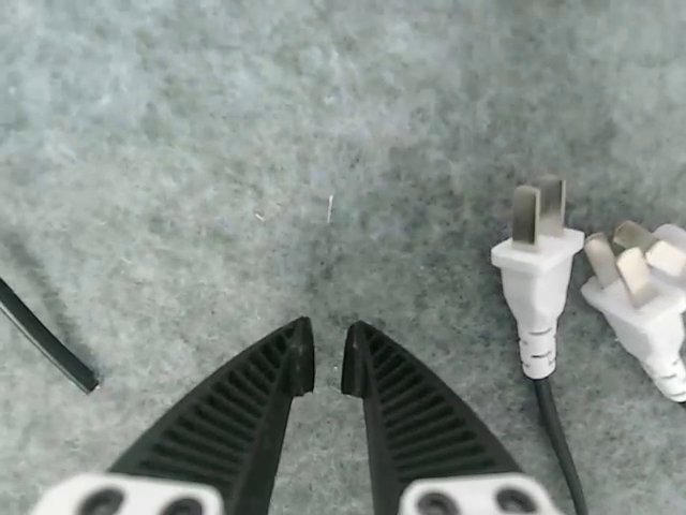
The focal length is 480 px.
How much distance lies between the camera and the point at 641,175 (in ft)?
0.429

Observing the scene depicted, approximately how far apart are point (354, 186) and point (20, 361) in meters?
0.099

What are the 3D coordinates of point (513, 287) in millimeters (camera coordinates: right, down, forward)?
(40, 7, 120)

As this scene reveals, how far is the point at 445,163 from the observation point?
0.415 feet

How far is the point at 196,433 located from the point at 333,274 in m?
0.055

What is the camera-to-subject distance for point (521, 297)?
4.74 inches

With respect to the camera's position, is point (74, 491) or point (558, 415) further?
point (558, 415)

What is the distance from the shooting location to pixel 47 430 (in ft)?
0.427

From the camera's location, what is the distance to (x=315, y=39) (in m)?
0.120

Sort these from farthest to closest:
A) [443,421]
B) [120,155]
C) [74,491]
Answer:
1. [120,155]
2. [443,421]
3. [74,491]

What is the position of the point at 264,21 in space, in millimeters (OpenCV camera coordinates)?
(-22, -57, 118)

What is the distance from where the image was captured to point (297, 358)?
112 mm

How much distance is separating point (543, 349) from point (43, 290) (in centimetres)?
13.1

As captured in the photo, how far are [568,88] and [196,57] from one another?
0.310 feet

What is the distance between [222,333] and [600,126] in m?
0.114

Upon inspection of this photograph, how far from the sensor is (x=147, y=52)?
118mm

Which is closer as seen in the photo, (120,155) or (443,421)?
(443,421)

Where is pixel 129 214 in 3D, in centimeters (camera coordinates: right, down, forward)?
(-5.7, -1.1, 12.3)

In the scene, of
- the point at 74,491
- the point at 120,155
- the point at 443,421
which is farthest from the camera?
the point at 120,155

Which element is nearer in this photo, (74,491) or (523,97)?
(74,491)

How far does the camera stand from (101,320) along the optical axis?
12.7 centimetres

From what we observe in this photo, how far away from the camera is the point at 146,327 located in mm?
128

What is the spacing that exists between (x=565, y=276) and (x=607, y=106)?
0.046 meters
